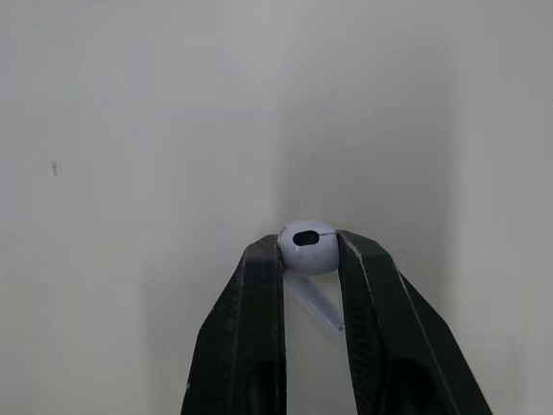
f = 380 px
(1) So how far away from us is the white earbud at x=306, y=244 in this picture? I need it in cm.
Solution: approximately 9.3 cm
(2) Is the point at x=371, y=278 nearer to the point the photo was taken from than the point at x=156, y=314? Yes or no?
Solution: yes
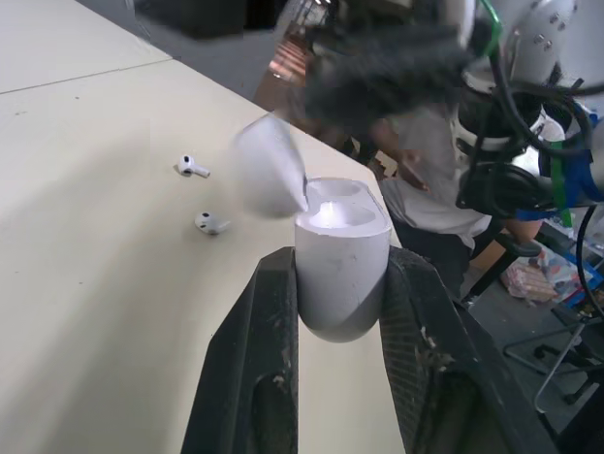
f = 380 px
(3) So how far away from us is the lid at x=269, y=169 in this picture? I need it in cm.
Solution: approximately 7.9 cm
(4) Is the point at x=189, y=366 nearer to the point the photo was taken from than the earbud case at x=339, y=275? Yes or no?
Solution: no
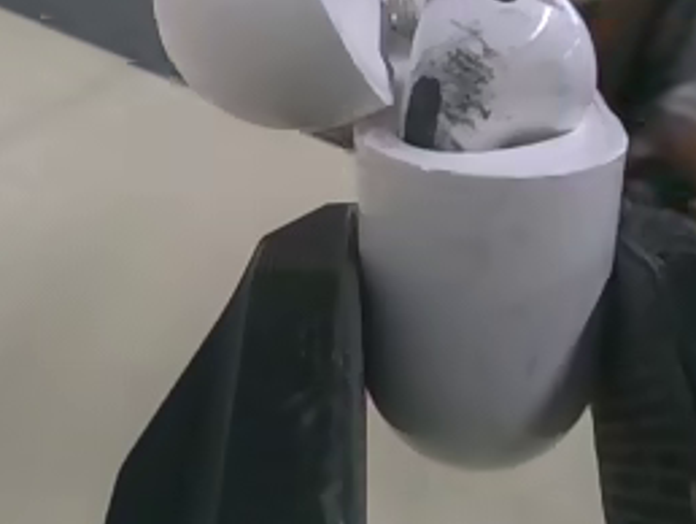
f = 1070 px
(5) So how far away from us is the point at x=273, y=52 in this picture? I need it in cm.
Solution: approximately 7.5 cm
